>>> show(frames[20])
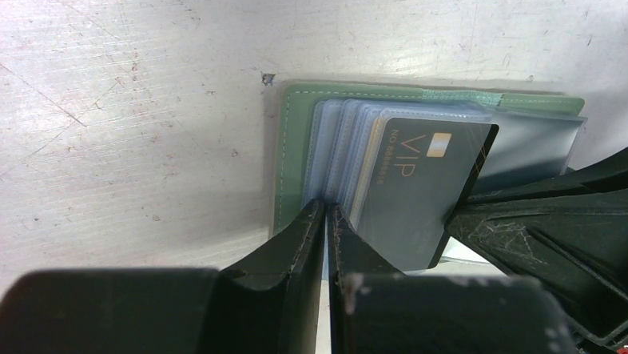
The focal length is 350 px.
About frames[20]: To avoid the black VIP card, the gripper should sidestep left.
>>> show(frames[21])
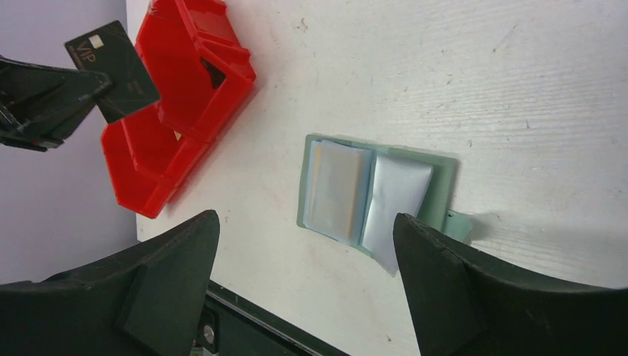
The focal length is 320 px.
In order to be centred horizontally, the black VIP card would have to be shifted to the right.
